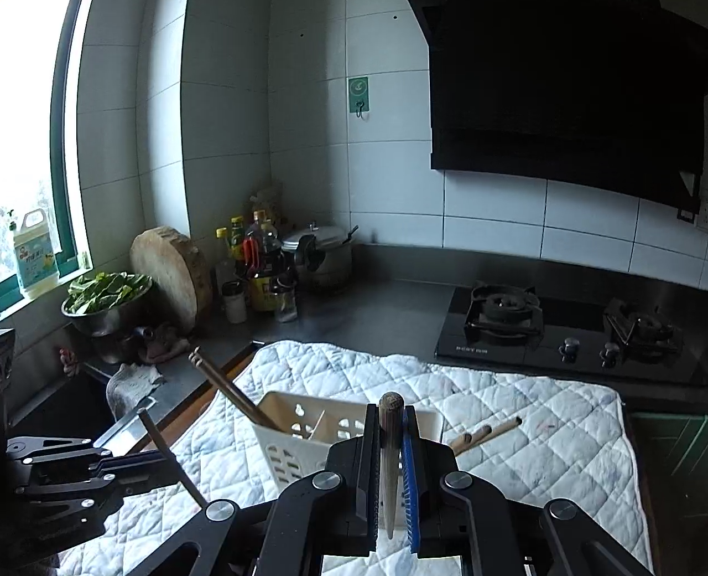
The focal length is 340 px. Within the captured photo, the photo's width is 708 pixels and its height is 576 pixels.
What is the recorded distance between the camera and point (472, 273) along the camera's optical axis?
106.6cm

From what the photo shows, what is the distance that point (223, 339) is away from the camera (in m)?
0.840

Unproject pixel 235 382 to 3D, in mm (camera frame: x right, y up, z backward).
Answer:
(-238, -180, -628)

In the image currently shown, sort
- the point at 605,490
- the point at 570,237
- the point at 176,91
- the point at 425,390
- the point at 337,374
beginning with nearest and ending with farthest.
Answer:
1. the point at 605,490
2. the point at 425,390
3. the point at 337,374
4. the point at 176,91
5. the point at 570,237

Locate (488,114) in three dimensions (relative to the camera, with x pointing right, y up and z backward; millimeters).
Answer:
(365, 507, -832)

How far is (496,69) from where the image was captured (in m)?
0.764

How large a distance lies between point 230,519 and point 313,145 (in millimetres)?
1236

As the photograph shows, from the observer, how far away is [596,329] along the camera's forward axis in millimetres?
772

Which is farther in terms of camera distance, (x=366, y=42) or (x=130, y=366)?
(x=366, y=42)

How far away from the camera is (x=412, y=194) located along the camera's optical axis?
1085 millimetres

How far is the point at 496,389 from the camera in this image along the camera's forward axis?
54.4 cm

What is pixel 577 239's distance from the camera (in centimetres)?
90.9

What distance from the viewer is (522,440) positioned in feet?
1.391

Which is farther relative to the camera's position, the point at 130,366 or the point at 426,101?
the point at 426,101

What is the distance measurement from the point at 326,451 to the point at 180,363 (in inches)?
23.47

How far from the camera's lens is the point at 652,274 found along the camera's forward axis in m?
0.815

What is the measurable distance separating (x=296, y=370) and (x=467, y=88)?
2.858 feet

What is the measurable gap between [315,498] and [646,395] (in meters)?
0.767

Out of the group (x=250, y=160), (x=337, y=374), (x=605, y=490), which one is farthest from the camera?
(x=250, y=160)

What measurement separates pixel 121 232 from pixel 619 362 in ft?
4.854

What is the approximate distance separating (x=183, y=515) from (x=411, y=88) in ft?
3.930

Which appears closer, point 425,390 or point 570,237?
point 425,390

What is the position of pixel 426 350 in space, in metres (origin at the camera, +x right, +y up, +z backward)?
(0.161, -0.138, -0.740)
